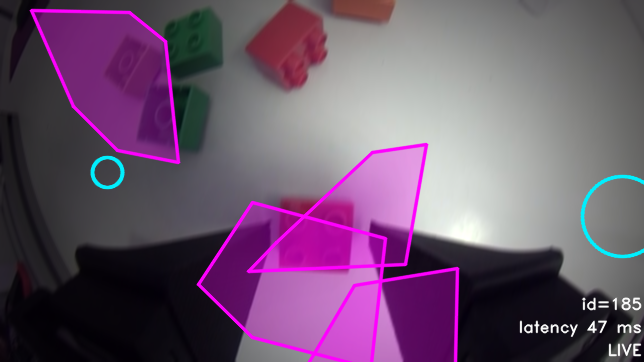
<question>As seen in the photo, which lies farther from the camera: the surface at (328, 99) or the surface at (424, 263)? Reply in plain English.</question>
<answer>The surface at (328, 99), by depth.</answer>
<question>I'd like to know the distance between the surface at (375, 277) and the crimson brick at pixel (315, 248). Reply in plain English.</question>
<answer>About 1.6 inches.</answer>
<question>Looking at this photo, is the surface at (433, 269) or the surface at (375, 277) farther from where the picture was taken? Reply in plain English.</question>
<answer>The surface at (375, 277) lies farther out.</answer>
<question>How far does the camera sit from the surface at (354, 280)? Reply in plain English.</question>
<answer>About 5.0 inches from the camera.</answer>
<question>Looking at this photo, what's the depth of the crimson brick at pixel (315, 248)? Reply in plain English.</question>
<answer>It's about 4.3 inches away.</answer>
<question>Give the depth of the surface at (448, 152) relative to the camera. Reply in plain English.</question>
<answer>Roughly 4.8 inches from the viewpoint.</answer>
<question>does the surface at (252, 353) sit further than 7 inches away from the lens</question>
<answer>nope</answer>
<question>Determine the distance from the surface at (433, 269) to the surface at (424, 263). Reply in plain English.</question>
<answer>About 0.2 inches.</answer>
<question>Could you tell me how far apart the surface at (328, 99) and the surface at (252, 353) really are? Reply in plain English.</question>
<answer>They're about 6.3 inches apart.</answer>
